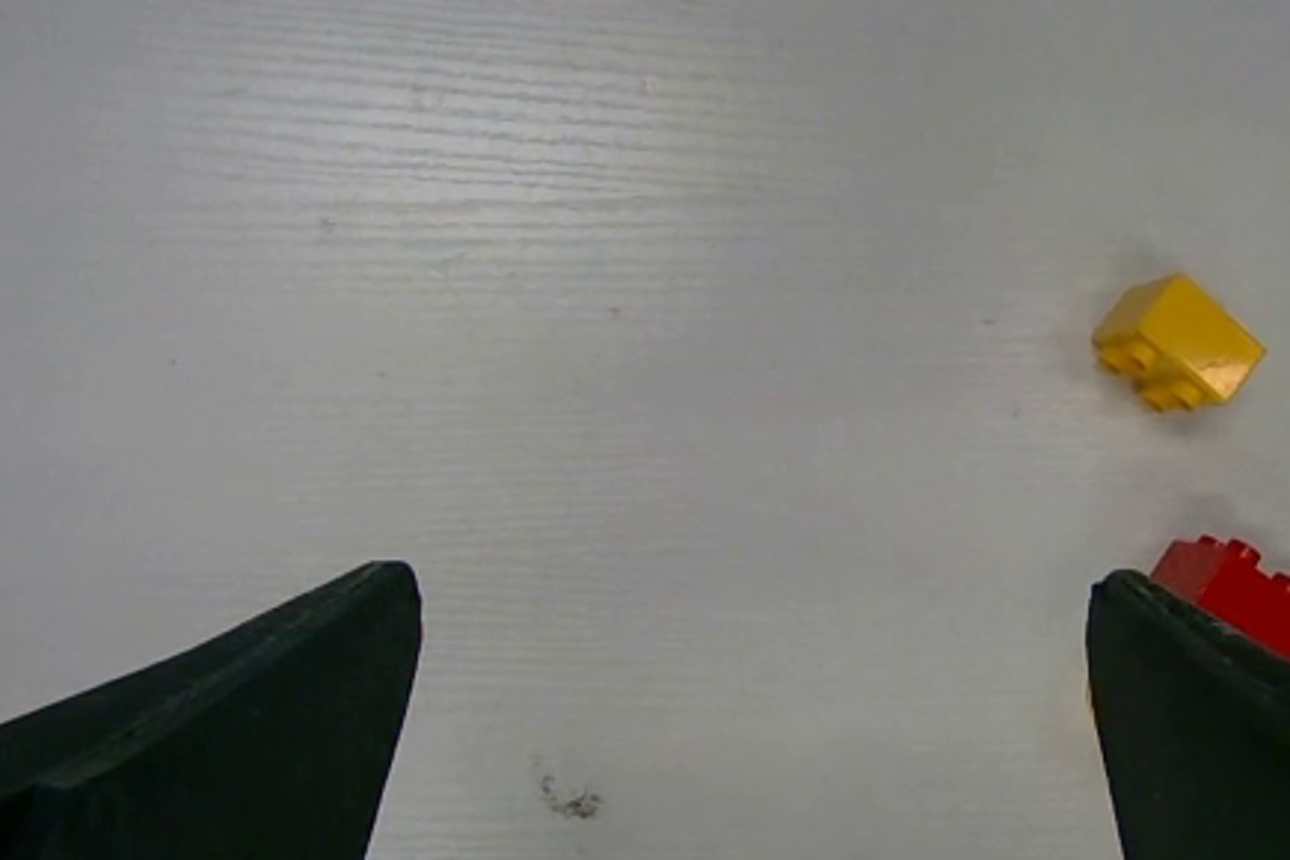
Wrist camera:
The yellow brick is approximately 41 millimeters in width.
